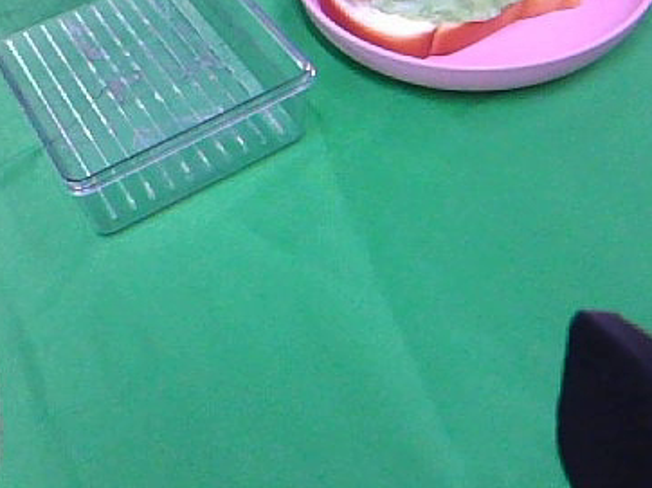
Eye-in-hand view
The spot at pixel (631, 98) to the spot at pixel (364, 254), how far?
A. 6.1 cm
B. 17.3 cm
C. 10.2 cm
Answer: B
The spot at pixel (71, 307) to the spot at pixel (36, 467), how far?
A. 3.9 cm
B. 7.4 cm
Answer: B
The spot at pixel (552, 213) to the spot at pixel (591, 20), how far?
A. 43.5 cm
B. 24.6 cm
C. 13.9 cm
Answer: C
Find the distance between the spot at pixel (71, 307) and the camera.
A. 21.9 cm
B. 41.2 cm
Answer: B
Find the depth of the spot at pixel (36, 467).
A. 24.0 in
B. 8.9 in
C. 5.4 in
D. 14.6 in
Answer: D
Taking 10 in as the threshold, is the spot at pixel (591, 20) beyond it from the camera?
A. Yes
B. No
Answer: A
